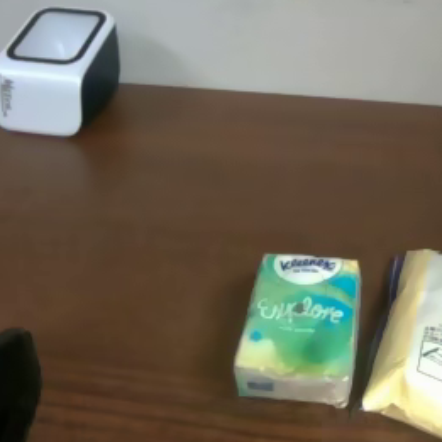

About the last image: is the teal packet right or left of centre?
right
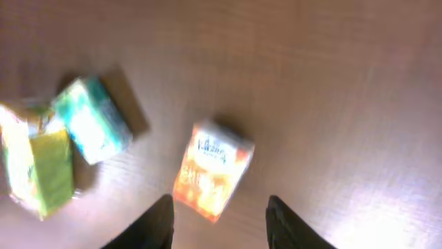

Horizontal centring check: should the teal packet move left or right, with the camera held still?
right
